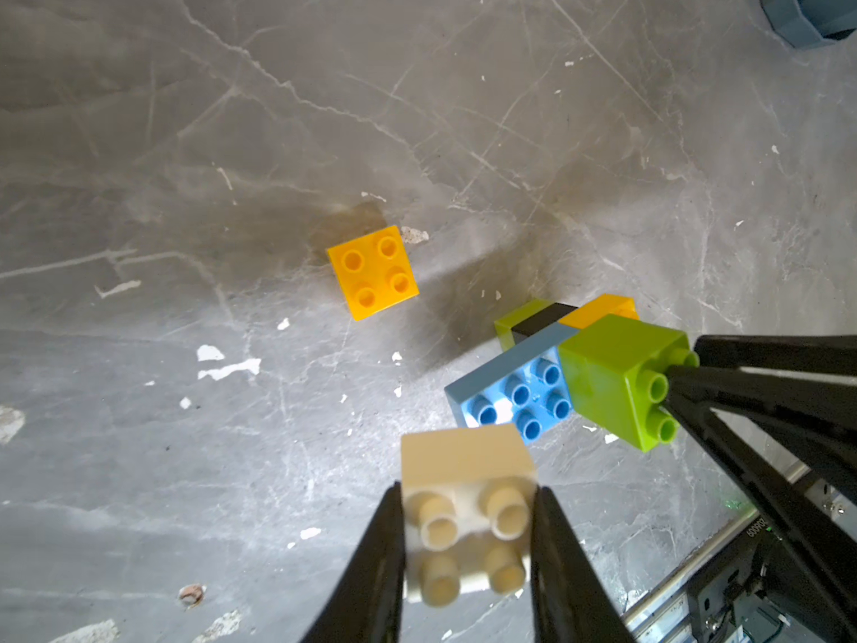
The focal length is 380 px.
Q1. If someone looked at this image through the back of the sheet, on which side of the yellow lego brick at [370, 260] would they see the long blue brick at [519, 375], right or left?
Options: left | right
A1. left

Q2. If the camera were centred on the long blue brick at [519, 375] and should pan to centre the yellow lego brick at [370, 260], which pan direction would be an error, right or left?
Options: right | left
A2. right

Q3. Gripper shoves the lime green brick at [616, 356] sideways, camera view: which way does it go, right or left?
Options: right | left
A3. right

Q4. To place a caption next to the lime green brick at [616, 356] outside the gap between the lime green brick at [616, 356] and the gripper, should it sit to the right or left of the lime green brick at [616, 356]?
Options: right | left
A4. right

